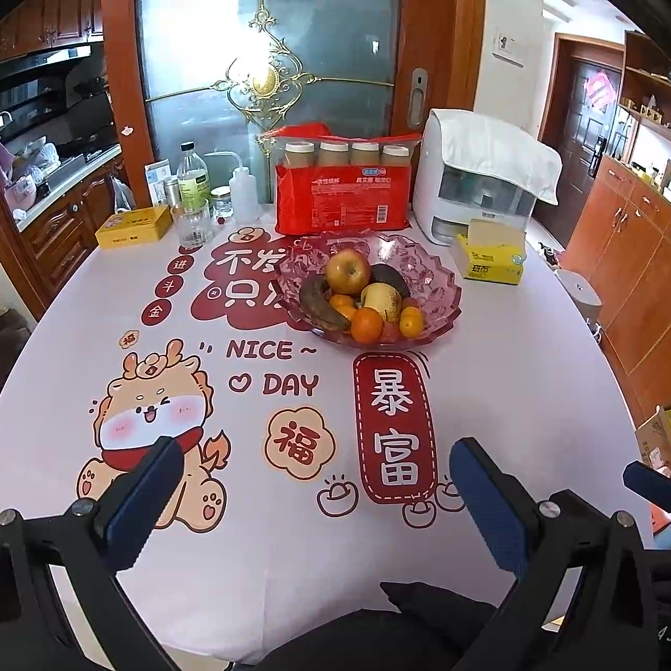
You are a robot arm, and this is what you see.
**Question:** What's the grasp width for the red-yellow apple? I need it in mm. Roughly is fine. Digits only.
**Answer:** 63

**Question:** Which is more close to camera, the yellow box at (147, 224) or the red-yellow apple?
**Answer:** red-yellow apple

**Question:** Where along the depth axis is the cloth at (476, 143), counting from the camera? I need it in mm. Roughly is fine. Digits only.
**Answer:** 435

